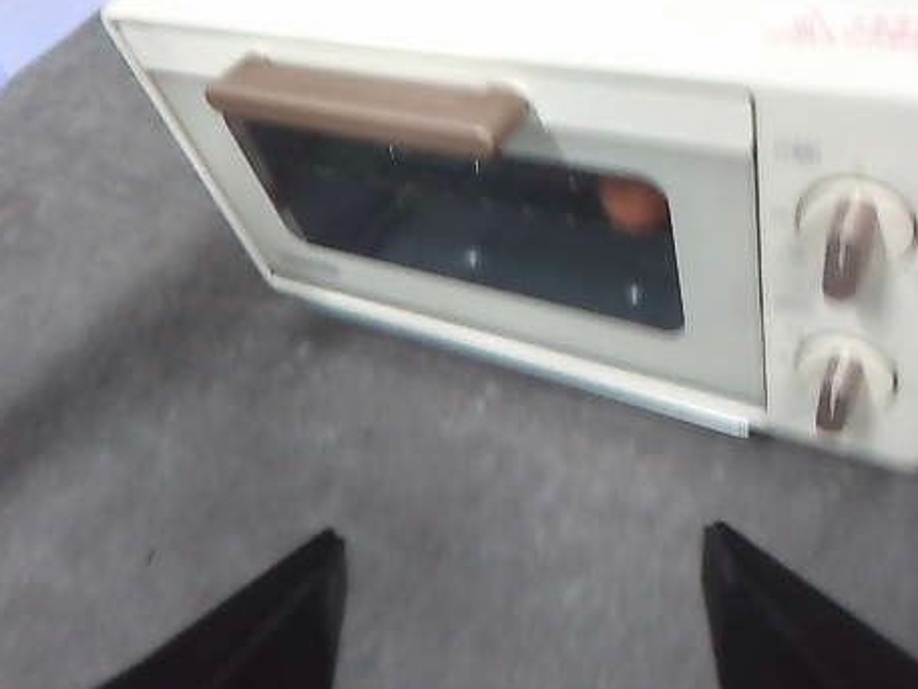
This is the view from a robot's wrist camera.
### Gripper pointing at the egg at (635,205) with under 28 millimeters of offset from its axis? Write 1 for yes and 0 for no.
0

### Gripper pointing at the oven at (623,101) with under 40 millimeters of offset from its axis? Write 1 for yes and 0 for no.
0

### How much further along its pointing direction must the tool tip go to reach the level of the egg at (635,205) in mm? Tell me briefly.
Around 253 millimeters to go.

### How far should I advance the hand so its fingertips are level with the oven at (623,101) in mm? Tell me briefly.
Roughly 200 millimeters ahead of the tips.

